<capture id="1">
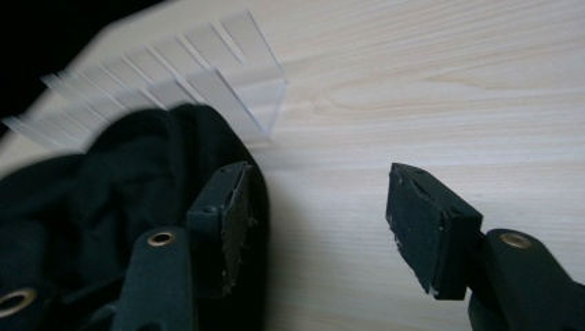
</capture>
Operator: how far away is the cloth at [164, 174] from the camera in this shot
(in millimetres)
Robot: approx. 159 mm
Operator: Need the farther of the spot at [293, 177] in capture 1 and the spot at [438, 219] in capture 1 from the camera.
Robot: the spot at [293, 177] in capture 1
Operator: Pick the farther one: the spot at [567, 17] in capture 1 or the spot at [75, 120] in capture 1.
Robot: the spot at [75, 120] in capture 1
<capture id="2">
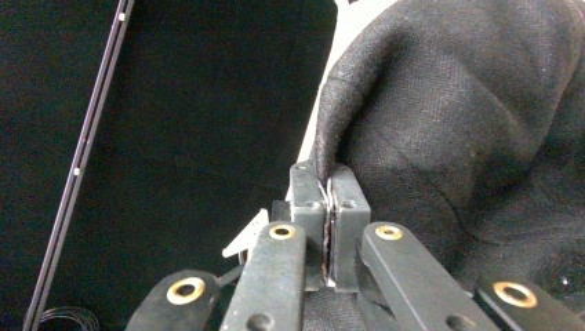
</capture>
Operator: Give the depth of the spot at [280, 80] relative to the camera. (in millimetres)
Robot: approx. 1256 mm
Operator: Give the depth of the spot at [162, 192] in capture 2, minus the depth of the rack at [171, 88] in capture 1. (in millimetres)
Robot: 957 mm
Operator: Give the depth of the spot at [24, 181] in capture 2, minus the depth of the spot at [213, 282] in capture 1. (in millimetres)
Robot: 873 mm
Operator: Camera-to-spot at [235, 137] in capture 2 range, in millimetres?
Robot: approx. 1234 mm
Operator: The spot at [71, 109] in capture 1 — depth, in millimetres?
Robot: approx. 260 mm
